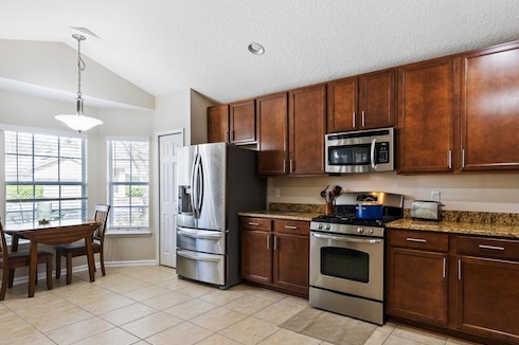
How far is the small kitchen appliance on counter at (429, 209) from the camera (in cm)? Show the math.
Edge pixels: (410, 209), (442, 211)
True size ≈ 31.3 cm
Size in pixels = √((442 - 410)² + (211 - 209)²) = 32 px
Focal length ≈ 310 px
Distance = focal length × true size / size in pixels = 310 × 31.3 / 32 = 303.2 cm
